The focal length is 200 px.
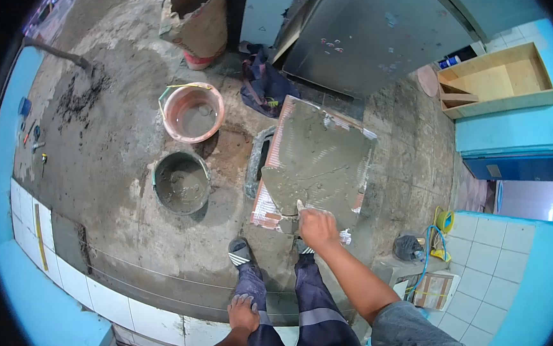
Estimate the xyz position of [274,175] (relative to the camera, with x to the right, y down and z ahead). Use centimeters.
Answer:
(-0.5, 0.6, 55.6)

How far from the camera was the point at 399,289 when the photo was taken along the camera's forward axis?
1.20 metres

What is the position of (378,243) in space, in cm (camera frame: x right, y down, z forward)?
(74.9, 52.3, 125.4)

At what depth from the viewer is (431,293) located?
1.14 meters

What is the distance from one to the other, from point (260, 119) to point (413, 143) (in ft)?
4.14

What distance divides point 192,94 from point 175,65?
0.30m

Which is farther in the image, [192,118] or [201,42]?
[192,118]

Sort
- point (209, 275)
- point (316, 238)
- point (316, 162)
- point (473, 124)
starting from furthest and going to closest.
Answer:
point (473, 124), point (209, 275), point (316, 162), point (316, 238)

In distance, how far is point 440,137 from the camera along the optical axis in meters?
1.47

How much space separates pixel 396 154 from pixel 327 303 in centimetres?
117.3

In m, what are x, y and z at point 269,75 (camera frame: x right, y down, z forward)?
(-0.039, -0.441, 0.818)

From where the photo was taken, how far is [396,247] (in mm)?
1246

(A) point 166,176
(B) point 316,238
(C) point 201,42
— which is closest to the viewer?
(B) point 316,238

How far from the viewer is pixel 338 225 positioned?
605 mm

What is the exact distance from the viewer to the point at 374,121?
1.24 metres

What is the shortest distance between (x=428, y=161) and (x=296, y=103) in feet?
5.06

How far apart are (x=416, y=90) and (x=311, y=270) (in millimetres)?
1785

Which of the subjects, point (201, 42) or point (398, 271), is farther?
point (398, 271)

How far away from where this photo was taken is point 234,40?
912 mm

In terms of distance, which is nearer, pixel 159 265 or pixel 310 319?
pixel 310 319

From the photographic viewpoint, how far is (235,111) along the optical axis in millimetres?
1042

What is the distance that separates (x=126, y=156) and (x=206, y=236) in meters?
0.66

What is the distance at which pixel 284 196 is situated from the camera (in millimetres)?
557
